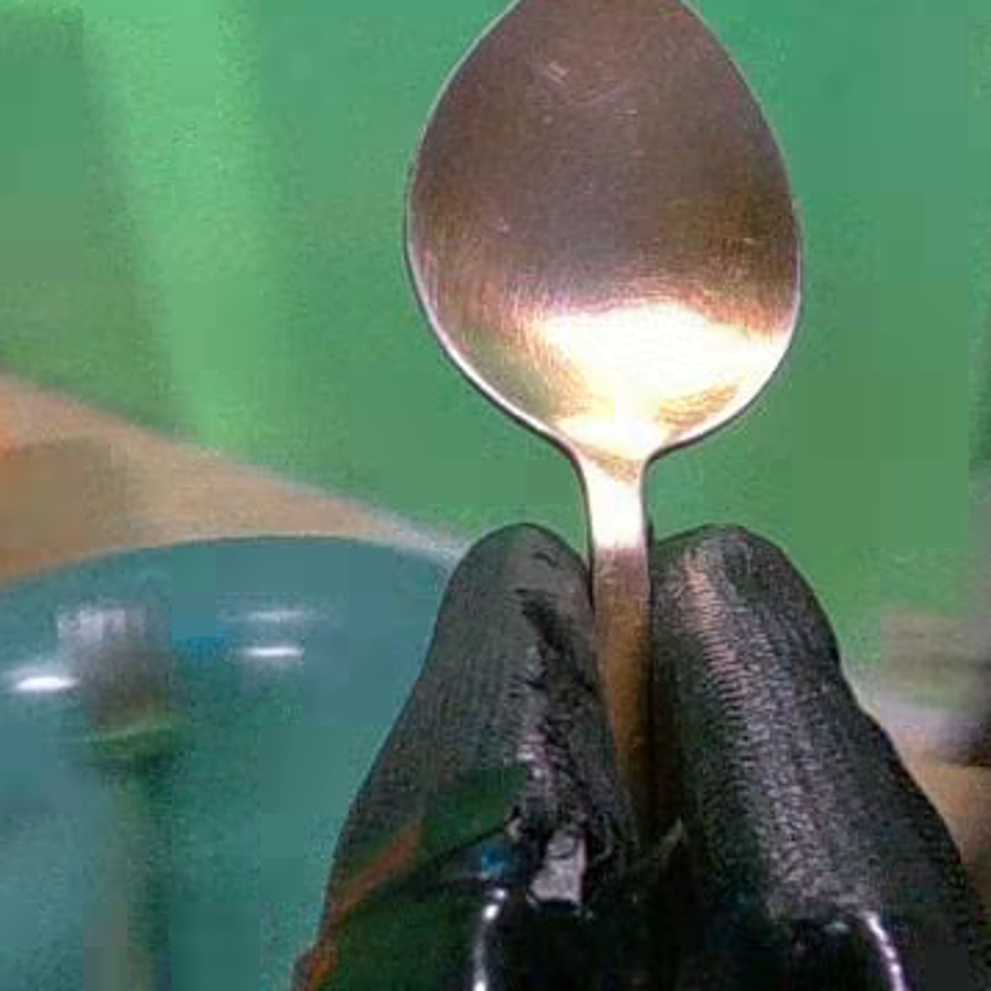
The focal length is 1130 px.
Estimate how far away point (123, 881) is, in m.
0.258
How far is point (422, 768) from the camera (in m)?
0.066
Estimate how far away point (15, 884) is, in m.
0.264
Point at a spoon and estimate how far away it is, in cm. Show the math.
Position in the image: (604, 225)
Endpoints: (505, 410), (797, 283)
Size in the image = sqrt((797 - 505)**2 + (410 - 283)**2) = 318 px
True size ~ 3.5 cm
Distance from the camera = focal length * true size / size in the image = 1130 * 3.5 / 318 = 12.4 cm
